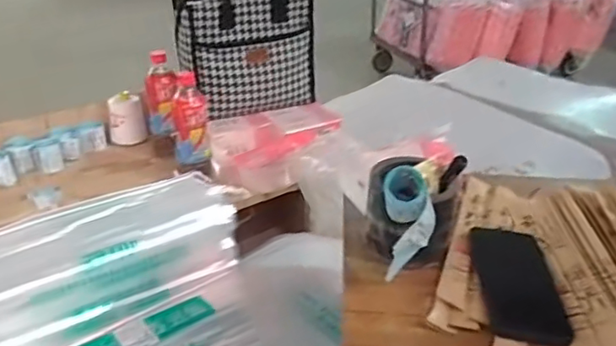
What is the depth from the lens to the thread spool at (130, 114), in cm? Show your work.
Edge pixels: (127, 90), (127, 145)
True size across the line of sight ~ 12.2 cm
Apparent size = 145 - 90 = 55 px
Focal length ~ 590 px
Depth = focal length * true size / apparent size = 590 * 12.2 / 55 = 130.9 cm
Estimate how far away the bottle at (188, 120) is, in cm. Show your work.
Edge pixels: (187, 70), (193, 168)
True size across the line of sight ~ 18.3 cm
Apparent size = sqrt((193 - 187)**2 + (168 - 70)**2) = 98 px
Depth = focal length * true size / apparent size = 590 * 18.3 / 98 = 110.2 cm
